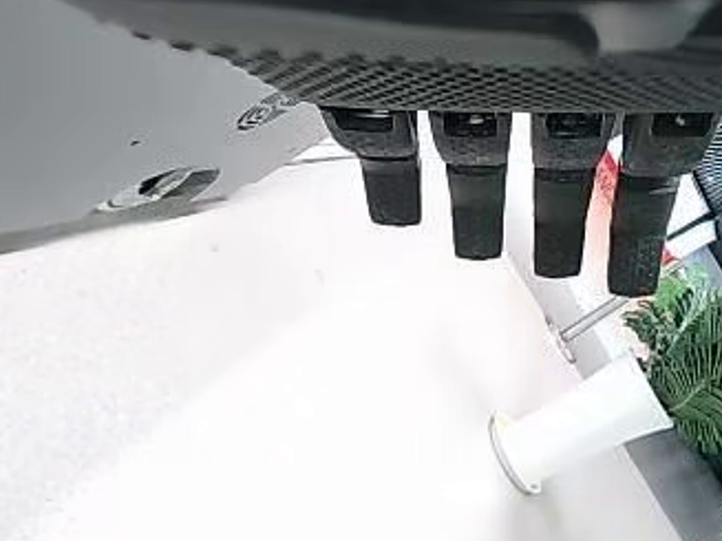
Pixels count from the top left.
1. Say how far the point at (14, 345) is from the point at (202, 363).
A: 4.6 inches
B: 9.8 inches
B: 9.8 inches
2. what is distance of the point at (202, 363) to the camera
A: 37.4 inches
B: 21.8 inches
A: 37.4 inches
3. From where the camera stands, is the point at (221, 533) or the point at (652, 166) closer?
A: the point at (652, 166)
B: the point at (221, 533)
A: the point at (652, 166)
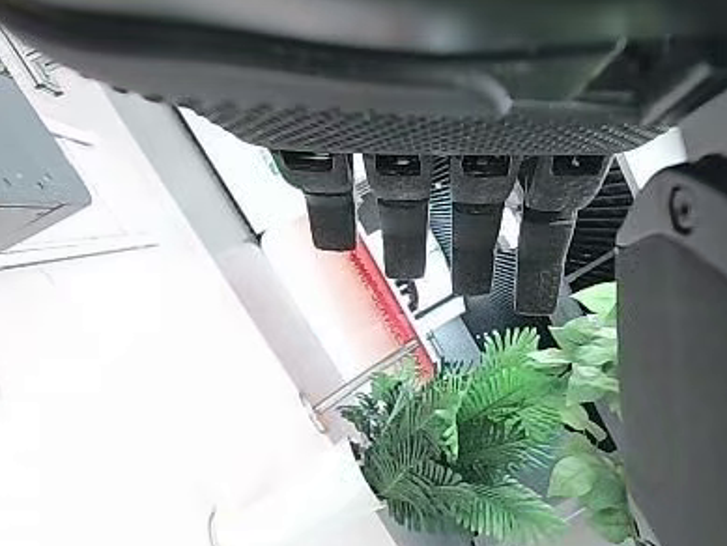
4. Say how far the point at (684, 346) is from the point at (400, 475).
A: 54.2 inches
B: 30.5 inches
A: 54.2 inches
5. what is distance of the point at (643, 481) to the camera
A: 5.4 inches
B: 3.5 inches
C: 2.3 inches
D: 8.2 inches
B: 3.5 inches
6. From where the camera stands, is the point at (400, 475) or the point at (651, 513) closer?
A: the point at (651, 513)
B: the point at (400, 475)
A: the point at (651, 513)
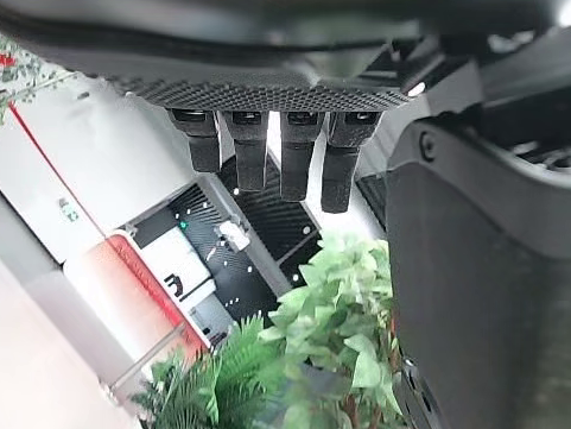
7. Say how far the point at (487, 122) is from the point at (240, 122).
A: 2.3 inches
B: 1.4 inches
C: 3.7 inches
C: 3.7 inches
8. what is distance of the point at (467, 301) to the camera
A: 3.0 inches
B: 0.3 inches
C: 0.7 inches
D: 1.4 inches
A: 3.0 inches
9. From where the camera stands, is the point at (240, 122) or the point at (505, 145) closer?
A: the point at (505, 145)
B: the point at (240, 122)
A: the point at (505, 145)
